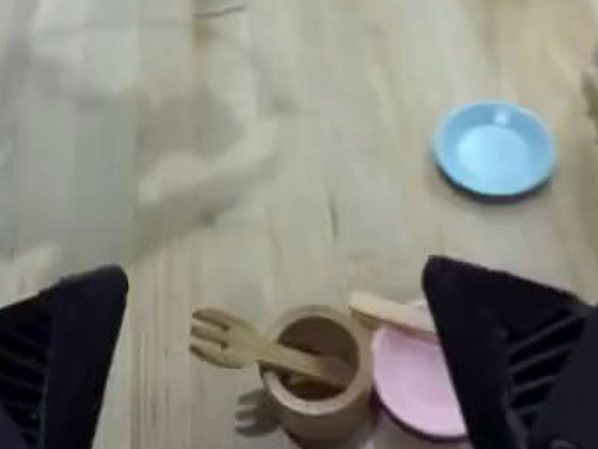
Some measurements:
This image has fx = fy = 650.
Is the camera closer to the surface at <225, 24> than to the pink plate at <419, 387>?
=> no
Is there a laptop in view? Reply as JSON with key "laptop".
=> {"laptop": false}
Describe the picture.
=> A gripper is held above a light wooden surface with a blue plate, a pink plate, and a wooden cup with a fork in it.
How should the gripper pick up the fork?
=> Grip it gently by the handle and lift it clear of the cup's rim.
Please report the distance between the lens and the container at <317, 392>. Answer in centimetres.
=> approximately 35.2 centimetres
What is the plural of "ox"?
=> Oxen
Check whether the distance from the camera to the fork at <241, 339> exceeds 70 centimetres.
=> no
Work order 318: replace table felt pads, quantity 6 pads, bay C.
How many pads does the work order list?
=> The work order lists 6 pads.
